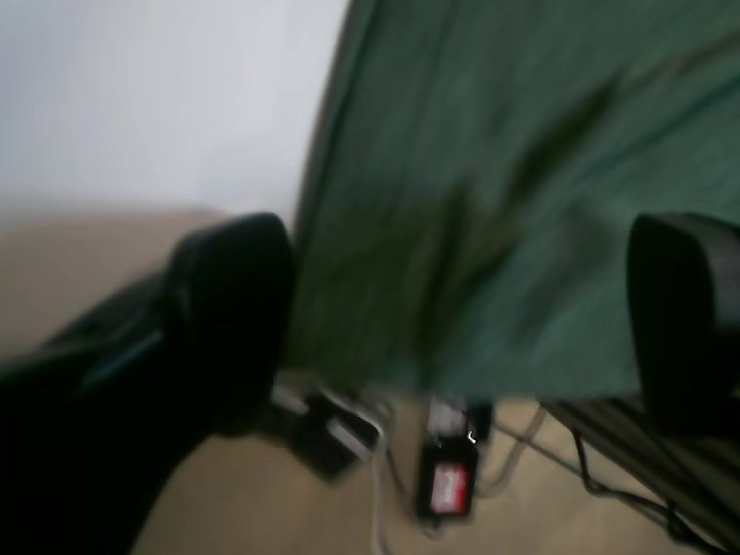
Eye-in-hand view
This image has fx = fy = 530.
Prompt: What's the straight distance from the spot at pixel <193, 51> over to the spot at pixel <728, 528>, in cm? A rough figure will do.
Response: About 36 centimeters.

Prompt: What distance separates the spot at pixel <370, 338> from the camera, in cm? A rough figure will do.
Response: 13 centimeters from the camera.

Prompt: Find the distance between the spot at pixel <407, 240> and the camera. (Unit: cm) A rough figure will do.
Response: Close to 13 centimeters.

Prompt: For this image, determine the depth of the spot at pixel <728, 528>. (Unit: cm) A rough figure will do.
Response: Close to 28 centimeters.

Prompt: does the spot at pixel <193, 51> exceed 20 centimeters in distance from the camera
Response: nope

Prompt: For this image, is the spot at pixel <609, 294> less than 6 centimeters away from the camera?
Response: nope

